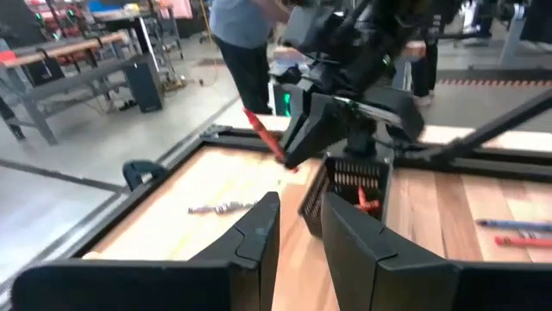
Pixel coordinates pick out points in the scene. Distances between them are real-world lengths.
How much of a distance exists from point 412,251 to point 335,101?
205 millimetres

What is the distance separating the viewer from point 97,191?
2.133m

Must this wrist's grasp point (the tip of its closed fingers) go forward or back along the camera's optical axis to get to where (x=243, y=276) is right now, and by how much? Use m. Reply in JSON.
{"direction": "back", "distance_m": 0.068}

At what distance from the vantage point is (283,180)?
1.762 ft

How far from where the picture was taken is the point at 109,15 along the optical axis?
369.2cm

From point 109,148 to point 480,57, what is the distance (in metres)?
4.794

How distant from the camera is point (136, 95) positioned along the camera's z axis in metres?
3.356

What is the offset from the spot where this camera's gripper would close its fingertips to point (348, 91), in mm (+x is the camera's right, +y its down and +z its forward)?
(57, -82, 156)

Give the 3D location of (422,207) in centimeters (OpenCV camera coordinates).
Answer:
(22.8, 7.9, 43.8)

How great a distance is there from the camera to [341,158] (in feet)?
1.583

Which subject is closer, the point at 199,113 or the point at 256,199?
the point at 256,199

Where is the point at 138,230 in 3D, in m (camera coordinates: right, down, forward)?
(-0.232, 0.120, 0.462)

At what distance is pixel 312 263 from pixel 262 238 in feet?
1.095

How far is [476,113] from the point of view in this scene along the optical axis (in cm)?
250.0

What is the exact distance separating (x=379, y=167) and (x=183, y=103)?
3.464 metres

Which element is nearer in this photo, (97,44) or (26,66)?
(26,66)

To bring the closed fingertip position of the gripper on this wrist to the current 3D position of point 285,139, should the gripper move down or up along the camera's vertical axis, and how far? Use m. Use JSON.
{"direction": "up", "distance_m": 0.038}

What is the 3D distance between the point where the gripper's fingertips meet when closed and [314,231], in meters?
0.306

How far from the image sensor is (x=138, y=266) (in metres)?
0.035

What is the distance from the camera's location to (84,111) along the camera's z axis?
367.2cm

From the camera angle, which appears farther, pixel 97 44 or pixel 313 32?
pixel 97 44

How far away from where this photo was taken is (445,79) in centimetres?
332.2

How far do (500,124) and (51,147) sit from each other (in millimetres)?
3650

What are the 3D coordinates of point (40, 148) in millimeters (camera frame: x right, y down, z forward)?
(-2482, -101, 2883)

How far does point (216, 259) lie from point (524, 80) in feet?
13.444

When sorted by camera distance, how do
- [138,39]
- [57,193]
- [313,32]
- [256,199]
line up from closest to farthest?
[313,32], [256,199], [57,193], [138,39]

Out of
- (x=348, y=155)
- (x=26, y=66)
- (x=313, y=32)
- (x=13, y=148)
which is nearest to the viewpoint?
(x=313, y=32)
